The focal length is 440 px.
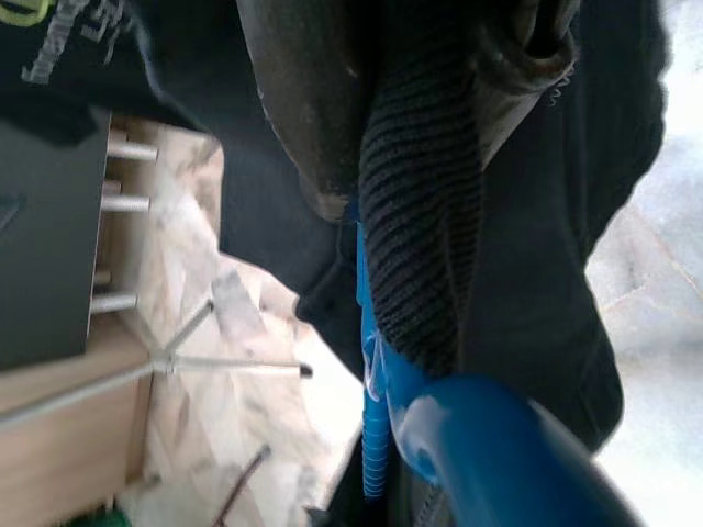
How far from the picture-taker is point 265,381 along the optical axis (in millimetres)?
1234

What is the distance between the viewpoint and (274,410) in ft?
4.001

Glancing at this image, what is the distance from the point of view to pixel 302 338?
1132 millimetres

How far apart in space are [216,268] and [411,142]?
4.443ft

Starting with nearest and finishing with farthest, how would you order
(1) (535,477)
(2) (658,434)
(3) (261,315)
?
(1) (535,477) < (2) (658,434) < (3) (261,315)

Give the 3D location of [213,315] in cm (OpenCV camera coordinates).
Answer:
(-43.7, 14.0, 137.1)

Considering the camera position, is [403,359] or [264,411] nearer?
[403,359]

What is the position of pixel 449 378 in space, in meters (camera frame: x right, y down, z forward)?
(0.013, 0.015, 0.060)

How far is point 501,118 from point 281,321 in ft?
3.761

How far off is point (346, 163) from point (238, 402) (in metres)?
1.365

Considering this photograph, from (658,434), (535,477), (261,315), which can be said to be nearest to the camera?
(535,477)

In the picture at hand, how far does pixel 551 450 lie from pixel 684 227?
76.8 cm

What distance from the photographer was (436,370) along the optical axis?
0.060m

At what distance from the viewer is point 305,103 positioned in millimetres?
57

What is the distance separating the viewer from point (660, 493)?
2.243 ft

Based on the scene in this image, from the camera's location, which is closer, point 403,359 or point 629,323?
point 403,359

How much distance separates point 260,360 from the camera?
1243 mm

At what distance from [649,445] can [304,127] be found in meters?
0.844

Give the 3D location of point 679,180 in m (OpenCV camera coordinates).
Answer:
(0.486, -0.135, 0.645)

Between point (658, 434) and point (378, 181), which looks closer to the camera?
point (378, 181)

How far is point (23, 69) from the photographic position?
0.669m

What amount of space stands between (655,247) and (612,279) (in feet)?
0.252

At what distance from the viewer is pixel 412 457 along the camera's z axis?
64 mm
